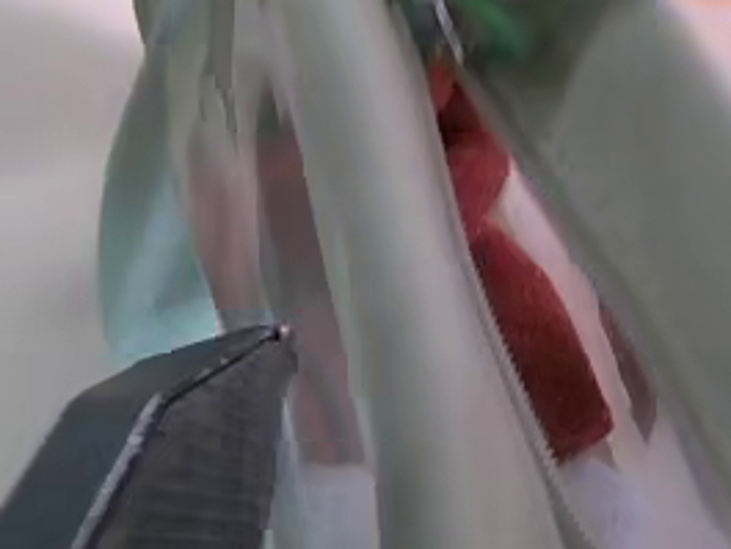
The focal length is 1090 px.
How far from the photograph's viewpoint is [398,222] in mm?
128

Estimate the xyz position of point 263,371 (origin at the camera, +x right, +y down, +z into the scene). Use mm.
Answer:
(-9, 8, 98)

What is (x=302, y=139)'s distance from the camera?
0.470ft

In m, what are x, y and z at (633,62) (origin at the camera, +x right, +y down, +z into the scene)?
(0.043, -0.035, 0.174)

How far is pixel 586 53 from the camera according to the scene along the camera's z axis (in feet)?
0.587

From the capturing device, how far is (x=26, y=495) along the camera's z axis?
0.072 meters

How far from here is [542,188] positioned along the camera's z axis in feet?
0.603

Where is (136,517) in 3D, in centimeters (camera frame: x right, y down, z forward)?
(-1.4, 1.5, 7.1)

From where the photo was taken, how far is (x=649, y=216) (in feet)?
0.558

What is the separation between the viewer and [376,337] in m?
0.120

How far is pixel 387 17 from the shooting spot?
15.3 centimetres

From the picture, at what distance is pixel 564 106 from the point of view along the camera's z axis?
181 millimetres
